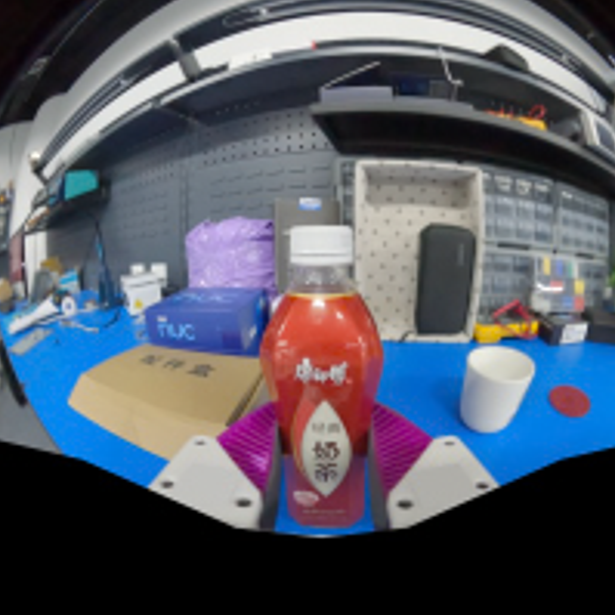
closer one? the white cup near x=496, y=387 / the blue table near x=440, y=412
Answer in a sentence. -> Comparing how far the white cup near x=496, y=387 and the blue table near x=440, y=412 are from the camera, the nearer is the white cup.
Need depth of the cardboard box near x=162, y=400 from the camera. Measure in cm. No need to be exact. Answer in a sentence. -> Relative to the camera, the cardboard box near x=162, y=400 sits at a depth of 24 cm.
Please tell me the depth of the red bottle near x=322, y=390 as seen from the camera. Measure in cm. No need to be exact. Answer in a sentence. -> The picture puts the red bottle near x=322, y=390 at a depth of 11 cm.
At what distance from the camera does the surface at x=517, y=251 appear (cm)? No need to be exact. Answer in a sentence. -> Judging by eye, the surface at x=517, y=251 is 48 cm from the camera.
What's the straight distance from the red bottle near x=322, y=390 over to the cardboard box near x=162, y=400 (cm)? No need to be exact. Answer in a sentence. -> A straight line from the red bottle near x=322, y=390 to the cardboard box near x=162, y=400 would be 22 cm long.
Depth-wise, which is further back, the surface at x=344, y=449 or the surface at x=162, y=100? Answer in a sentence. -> Comparing how far the surface at x=344, y=449 and the surface at x=162, y=100 are from the camera, the farther is the surface at x=162, y=100.
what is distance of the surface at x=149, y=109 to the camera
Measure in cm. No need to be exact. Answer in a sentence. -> The camera sees the surface at x=149, y=109 at a depth of 56 cm.
